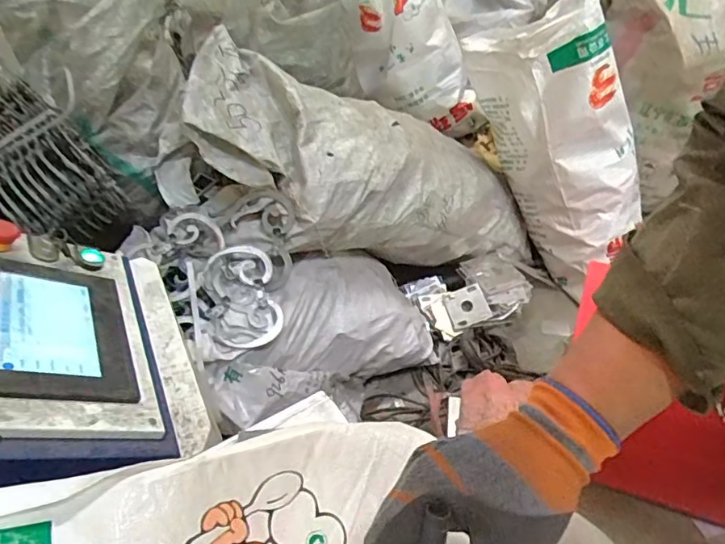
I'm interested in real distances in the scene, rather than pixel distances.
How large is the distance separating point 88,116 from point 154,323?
0.73 meters

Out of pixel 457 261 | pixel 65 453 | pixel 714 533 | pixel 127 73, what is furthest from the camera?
pixel 457 261

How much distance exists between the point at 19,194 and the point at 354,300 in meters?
0.67

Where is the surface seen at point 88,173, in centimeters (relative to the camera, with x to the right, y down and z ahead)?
(-54.1, -19.5, 104.2)

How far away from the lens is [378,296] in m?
1.19

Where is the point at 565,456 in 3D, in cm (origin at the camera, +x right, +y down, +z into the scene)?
(12.1, 11.0, 31.5)

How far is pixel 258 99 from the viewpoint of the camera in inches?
42.66

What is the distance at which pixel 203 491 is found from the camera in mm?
357

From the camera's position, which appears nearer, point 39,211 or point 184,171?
point 39,211

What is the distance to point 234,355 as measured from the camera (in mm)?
989

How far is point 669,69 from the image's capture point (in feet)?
4.42

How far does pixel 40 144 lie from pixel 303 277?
1.841 ft

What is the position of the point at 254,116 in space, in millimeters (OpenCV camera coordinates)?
(-215, -309, 1050)

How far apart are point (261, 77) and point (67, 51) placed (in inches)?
15.73

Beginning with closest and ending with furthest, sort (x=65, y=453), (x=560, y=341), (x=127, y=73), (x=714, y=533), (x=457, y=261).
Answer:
(x=65, y=453) < (x=714, y=533) < (x=127, y=73) < (x=560, y=341) < (x=457, y=261)

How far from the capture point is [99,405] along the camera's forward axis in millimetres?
479

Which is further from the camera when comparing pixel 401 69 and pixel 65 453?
pixel 401 69

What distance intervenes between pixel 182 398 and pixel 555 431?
0.38 meters

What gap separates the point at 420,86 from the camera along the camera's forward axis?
152.8 centimetres

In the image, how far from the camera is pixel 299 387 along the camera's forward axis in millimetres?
1042

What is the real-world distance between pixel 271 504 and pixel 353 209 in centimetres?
76.6

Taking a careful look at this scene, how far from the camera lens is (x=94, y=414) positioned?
1.541 feet

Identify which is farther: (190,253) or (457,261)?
(457,261)
